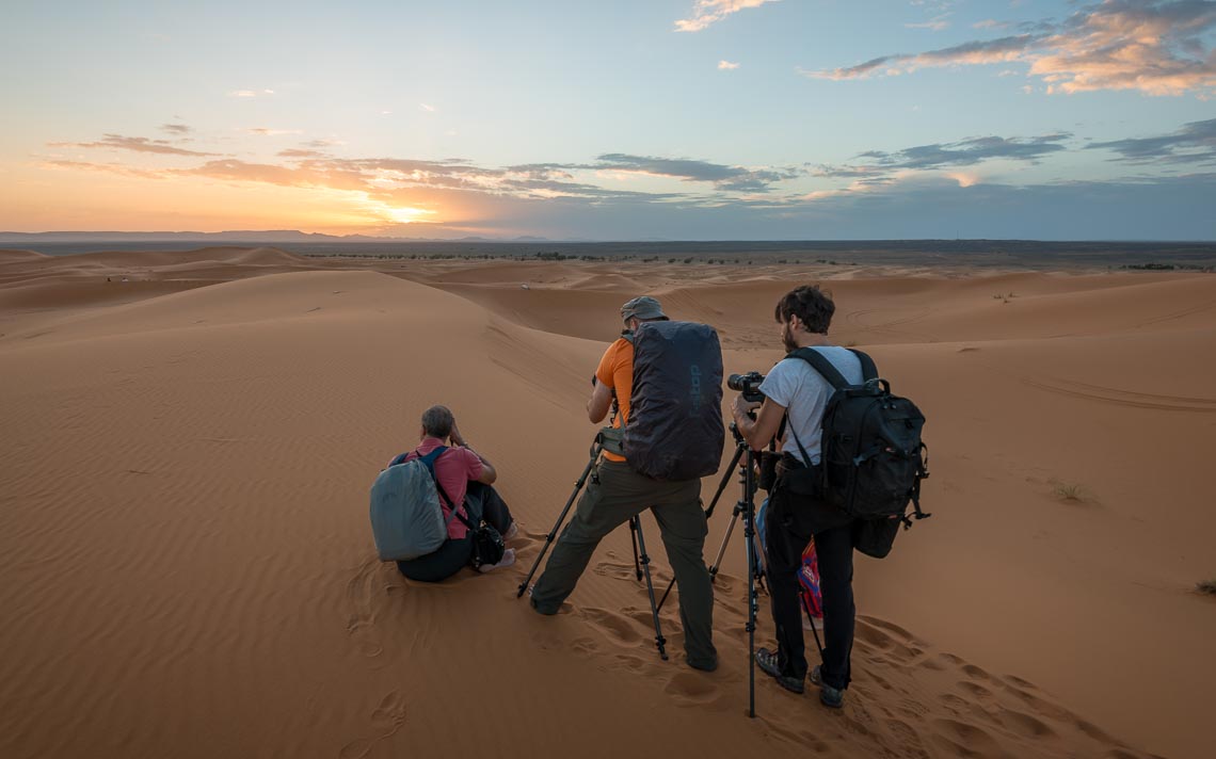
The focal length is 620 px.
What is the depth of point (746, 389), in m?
3.477
